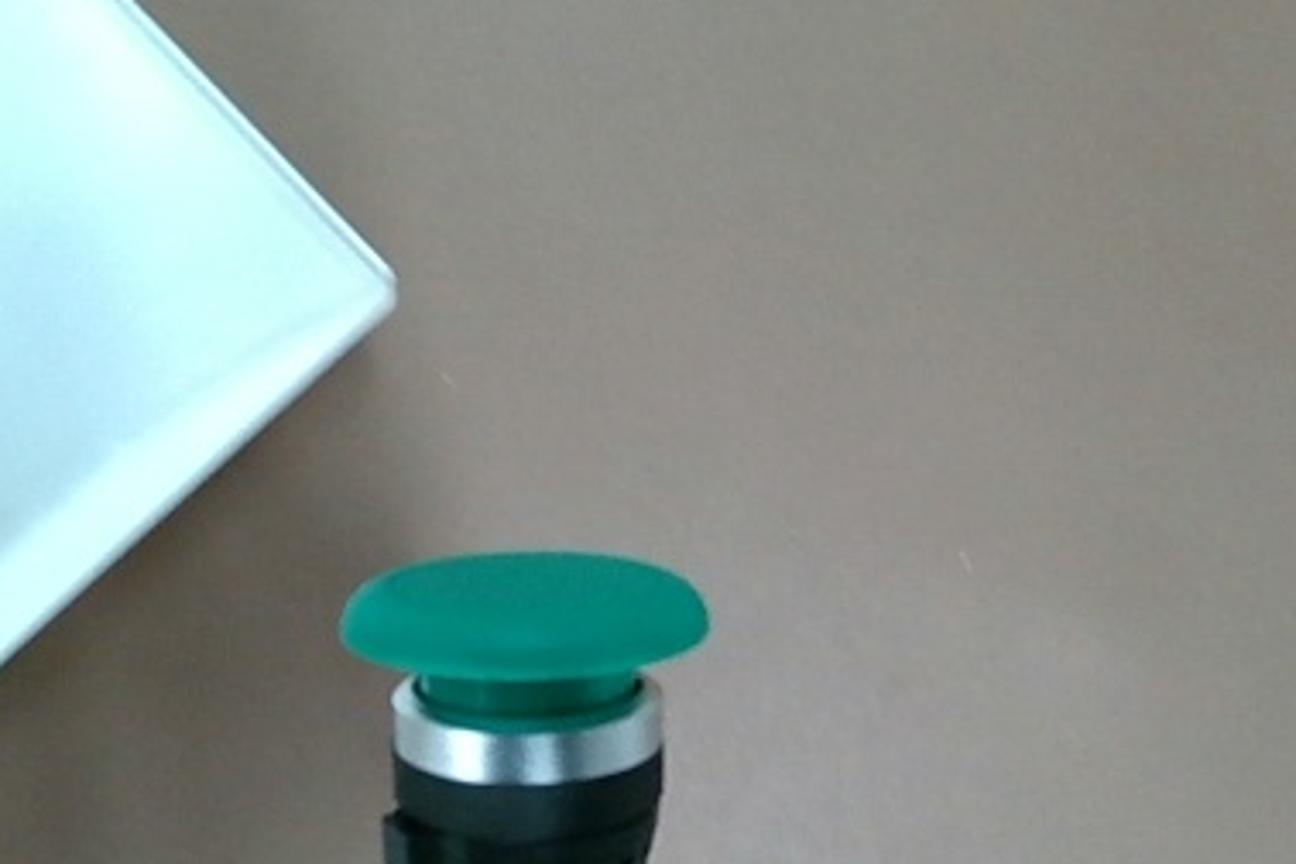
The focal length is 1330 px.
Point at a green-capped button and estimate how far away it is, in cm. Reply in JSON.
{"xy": [526, 639], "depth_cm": 13.7}
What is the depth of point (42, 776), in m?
0.383
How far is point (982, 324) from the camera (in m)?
0.406
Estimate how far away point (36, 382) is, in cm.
31.3
